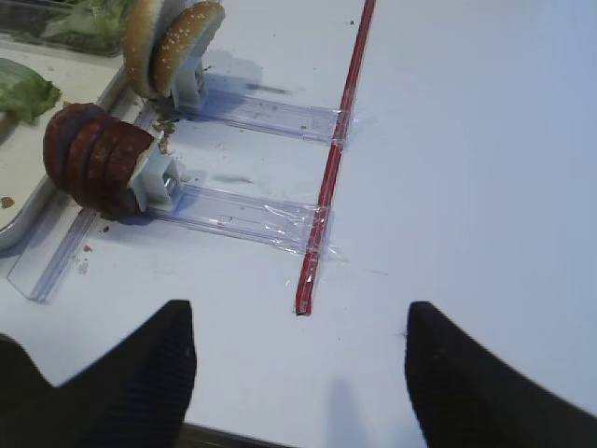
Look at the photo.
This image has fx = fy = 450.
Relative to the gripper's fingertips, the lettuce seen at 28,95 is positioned 22.1 cm left, 2.3 cm up and 28.7 cm forward.
